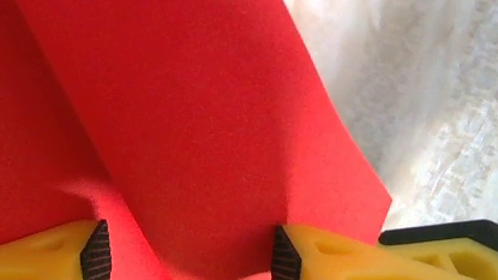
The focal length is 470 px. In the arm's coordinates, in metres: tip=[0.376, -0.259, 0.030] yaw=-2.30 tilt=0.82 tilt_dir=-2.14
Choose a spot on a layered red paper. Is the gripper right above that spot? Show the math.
Layered red paper: pixel (82, 49)
Going straight down, the gripper lands at: (190, 244)
Error right in the picture ≈ -0.017 m
Error up in the picture ≈ 0.042 m
Picture right, in the arm's axes = (cos(yaw), sin(yaw)) = (cos(-2.30), sin(-2.30)) = (-0.666, -0.746)
Picture up, in the arm's axes = (-sin(yaw), cos(yaw)) = (0.746, -0.666)
Move = error right × picture right + error up × picture up = -0.017 × (-0.666, -0.746) + 0.042 × (0.746, -0.666) = (0.043, -0.015) m
Goal = tip + move = (0.376, -0.259) + (0.043, -0.015) = (0.419, -0.274) m
Distance to move = √(0.043² + (-0.015)²) = 0.046 m
Lined up (within 0.02 m)? 0.046 ≥ 0.02, so no
